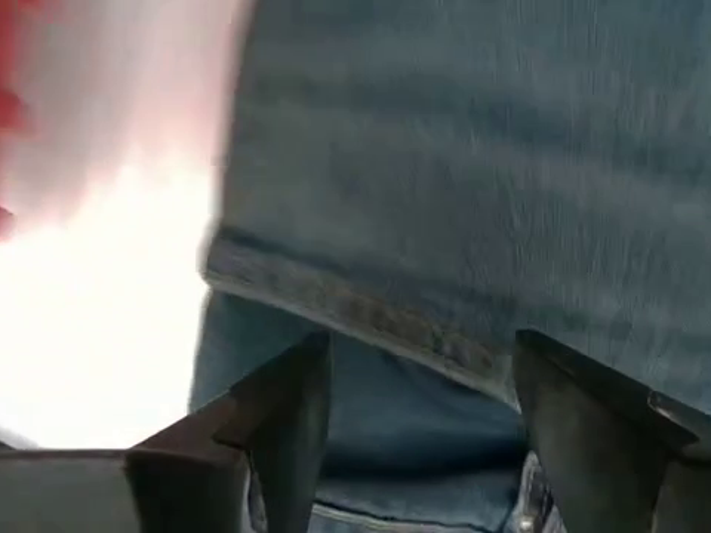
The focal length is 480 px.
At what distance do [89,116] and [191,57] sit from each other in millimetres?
45

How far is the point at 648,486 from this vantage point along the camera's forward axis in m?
0.059

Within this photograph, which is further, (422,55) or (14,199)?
(14,199)

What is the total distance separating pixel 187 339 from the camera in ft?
0.607

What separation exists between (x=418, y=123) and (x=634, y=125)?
0.059 meters

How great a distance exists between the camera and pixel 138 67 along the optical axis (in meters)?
0.164

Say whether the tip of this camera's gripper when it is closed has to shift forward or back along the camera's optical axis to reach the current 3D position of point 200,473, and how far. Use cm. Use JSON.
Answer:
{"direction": "back", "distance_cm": 6.2}

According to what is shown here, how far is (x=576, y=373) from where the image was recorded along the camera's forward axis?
0.259 feet

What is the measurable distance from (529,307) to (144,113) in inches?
5.62

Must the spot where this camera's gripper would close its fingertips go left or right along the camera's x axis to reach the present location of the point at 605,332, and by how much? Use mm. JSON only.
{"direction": "right", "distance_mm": 60}

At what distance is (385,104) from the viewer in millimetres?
136

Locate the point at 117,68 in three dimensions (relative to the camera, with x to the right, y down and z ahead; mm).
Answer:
(-80, -67, 166)

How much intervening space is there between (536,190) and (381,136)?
0.155 feet

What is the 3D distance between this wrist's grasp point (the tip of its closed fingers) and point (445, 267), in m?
0.043

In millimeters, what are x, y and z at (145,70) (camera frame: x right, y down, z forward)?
(-70, -66, 164)

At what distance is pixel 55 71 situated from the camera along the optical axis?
17.1cm

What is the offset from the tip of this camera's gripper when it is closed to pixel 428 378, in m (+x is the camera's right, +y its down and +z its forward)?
(0.008, 0.015, 0.040)

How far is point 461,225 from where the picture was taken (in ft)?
0.465

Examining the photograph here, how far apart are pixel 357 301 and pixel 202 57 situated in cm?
9.4

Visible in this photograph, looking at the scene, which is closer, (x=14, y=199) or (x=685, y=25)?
(x=685, y=25)

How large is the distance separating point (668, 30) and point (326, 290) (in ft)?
0.384

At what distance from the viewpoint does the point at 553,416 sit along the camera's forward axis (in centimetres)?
8.4

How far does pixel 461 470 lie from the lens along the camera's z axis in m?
0.153

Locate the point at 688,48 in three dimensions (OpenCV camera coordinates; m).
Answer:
(0.086, -0.056, 0.119)
